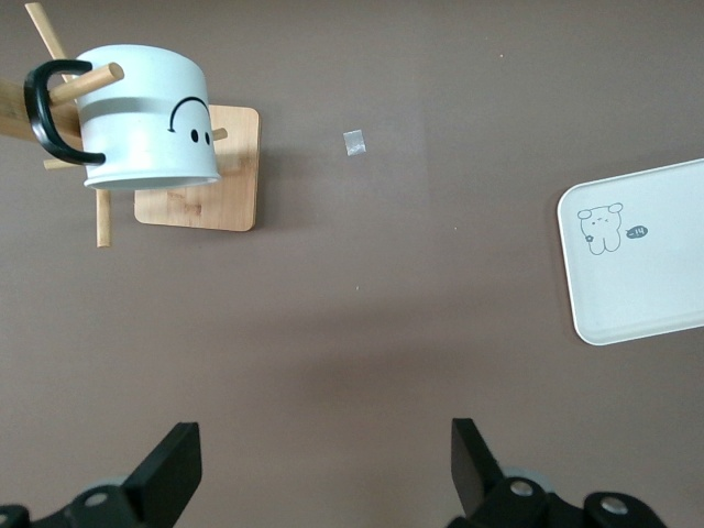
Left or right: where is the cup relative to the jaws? left
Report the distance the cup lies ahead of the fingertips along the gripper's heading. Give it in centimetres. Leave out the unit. 13.0
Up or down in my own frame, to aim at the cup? up
